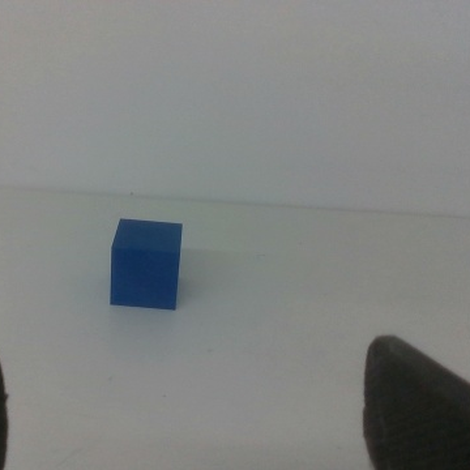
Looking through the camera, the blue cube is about 44 centimetres away.
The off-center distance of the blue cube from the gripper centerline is 2 centimetres to the left.
